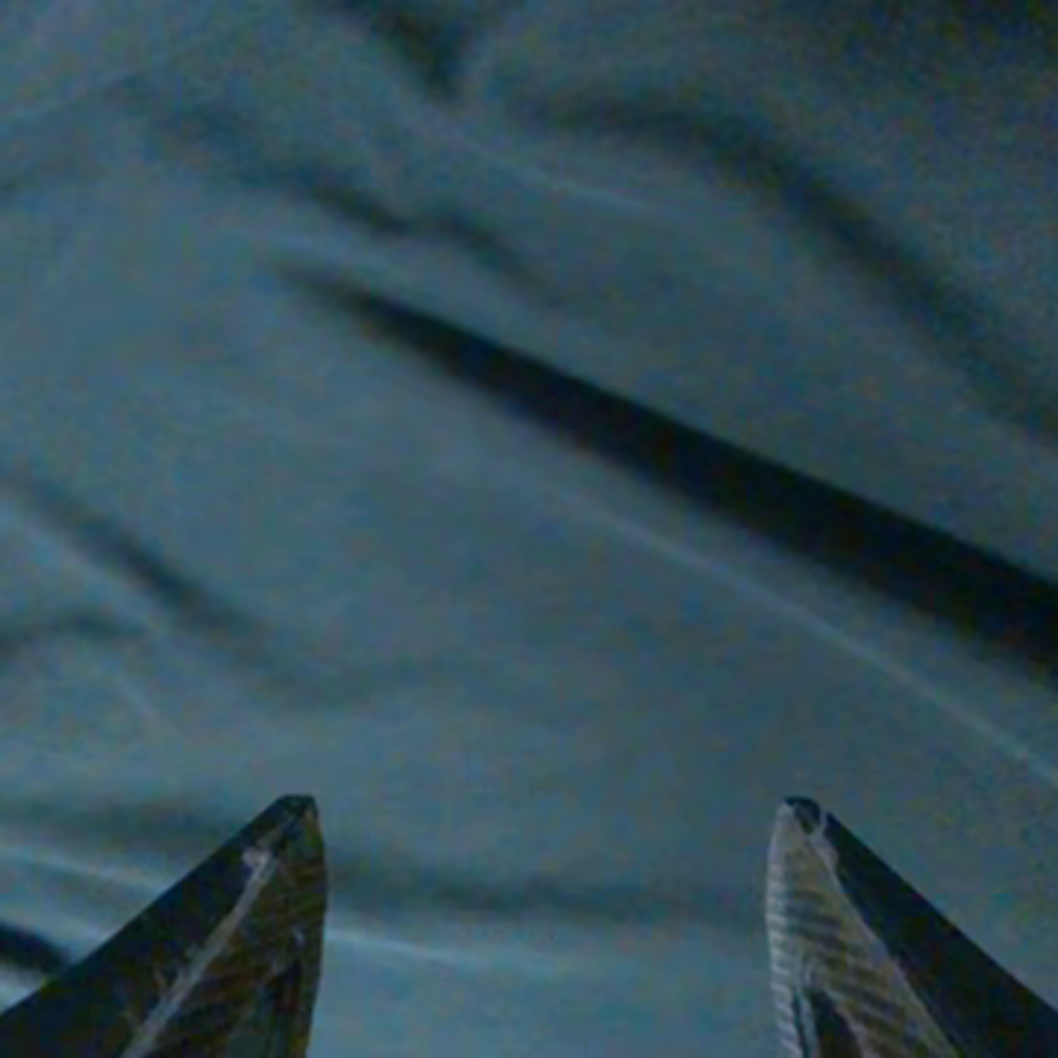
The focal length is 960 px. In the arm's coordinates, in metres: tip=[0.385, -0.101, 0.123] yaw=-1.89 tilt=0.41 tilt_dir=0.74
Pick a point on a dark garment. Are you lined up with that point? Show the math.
Dark garment: pixel (548, 427)
Spot straight below the gripper: (762, 552)
Gap right in the image ≈ -0.053 m
Gap up in the image ≈ 0.027 m
Image right, in the arm's axes = (cos(yaw), sin(yaw)) = (cos(-1.89), sin(-1.89)) = (-0.314, -0.949)
Image up, in the arm's axes = (-sin(yaw), cos(yaw)) = (0.949, -0.314)
Move = gap right × image right + gap up × image up = -0.053 × (-0.314, -0.949) + 0.027 × (0.949, -0.314) = (0.042, 0.042) m
New position = tip + move = (0.385, -0.101) + (0.042, 0.042) = (0.427, -0.059) m
Length of the move = √(0.042² + 0.042²) = 0.059 m
Lined up (within 0.02 m)? 0.059 ≥ 0.02, so no
